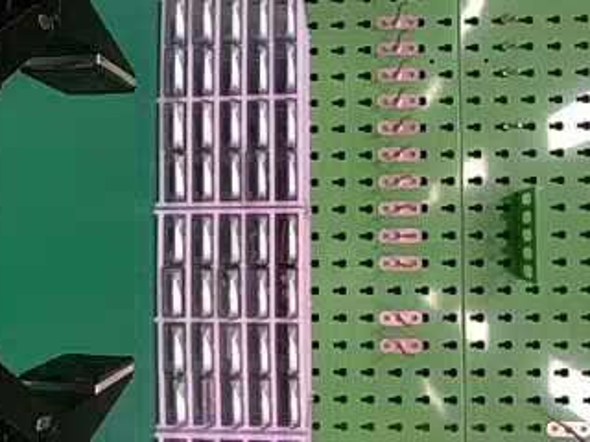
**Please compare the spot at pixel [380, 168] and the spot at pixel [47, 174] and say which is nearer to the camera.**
The spot at pixel [47, 174]

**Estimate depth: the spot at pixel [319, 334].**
Around 0.727 metres

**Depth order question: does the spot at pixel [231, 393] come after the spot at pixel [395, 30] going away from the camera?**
Nope

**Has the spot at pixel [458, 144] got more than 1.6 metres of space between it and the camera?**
Nope

